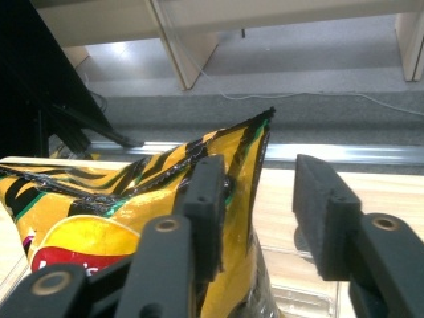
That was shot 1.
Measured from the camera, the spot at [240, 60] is 175.0 cm away.
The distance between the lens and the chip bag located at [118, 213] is 11.9 cm.
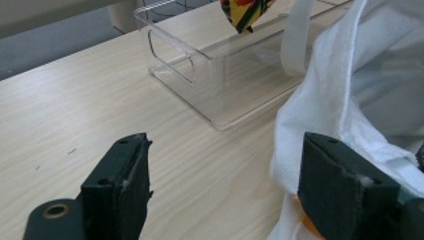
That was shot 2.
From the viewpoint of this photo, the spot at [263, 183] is 23.7 cm away.
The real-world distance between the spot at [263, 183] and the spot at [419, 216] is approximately 17.9 cm.
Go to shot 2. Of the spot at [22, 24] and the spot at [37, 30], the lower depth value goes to the spot at [22, 24].
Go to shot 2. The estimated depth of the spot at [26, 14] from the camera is 126.4 cm.
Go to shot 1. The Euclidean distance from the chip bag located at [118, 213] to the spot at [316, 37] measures 187.4 cm.
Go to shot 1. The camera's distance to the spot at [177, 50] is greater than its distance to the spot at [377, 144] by 43.1 cm.
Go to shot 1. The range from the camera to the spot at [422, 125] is 109.4 cm.
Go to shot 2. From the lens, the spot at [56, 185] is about 24.5 cm away.
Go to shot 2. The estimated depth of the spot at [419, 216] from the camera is 6.1 cm.
